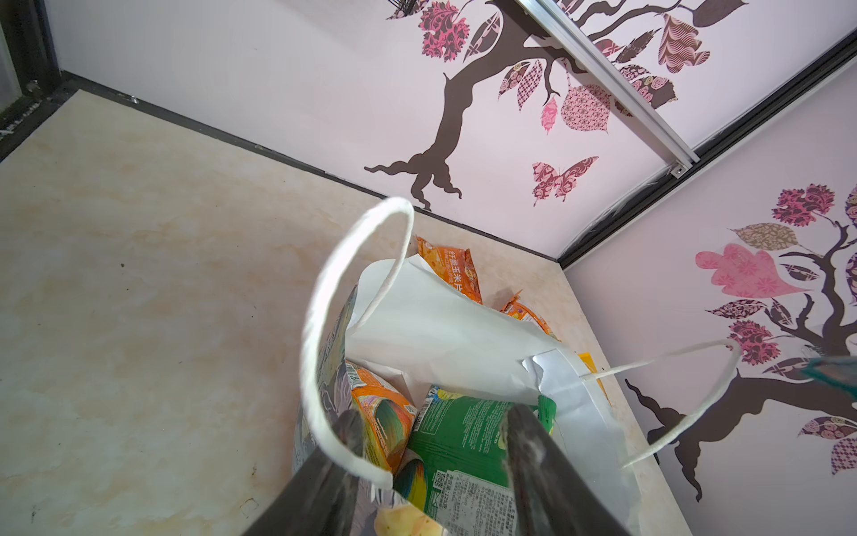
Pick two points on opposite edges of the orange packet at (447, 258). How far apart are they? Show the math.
Real size ≈ 15.3 cm
Edges: (416, 238), (477, 279)
Size in pixels = sqrt((477 - 416)^2 + (279 - 238)^2) = 73 px
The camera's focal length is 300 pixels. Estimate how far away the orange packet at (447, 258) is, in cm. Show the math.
Distance = focal length * real size / size in pixels = 300 * 15.3 / 73 = 62.9 cm
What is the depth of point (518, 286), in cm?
76.6
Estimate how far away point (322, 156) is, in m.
0.600
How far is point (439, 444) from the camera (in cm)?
26.9
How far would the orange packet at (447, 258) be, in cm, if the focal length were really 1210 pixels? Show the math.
Distance = focal length * real size / size in pixels = 1210 * 15.3 / 73 = 253.6 cm
